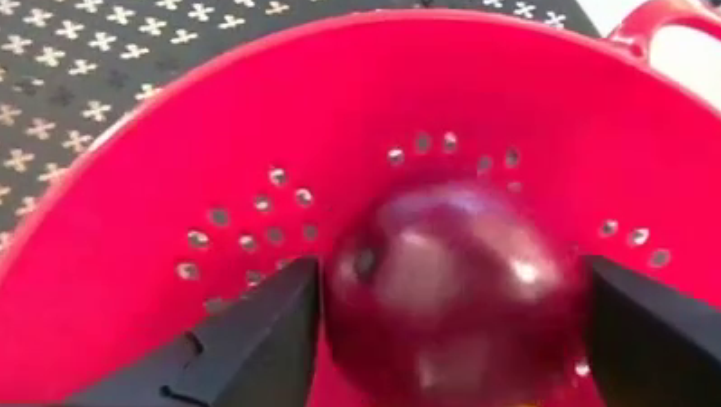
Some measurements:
In this image, which is closer: pixel (613, 212) or the dark red fruit near (458, 304)?
Answer:
The dark red fruit near (458, 304) sits closer.
Which would the camera see as farther away: pixel (150, 22) or pixel (597, 225)?
Answer:
That's pixel (150, 22).
How far does pixel (329, 313) lie from the point of view of this shot? (Unit: cm)
Answer:
I'd estimate 10.8 cm.
From the camera's viewpoint, is pixel (0, 53) closer in than pixel (346, 207)? Answer yes or no.
Answer:
No
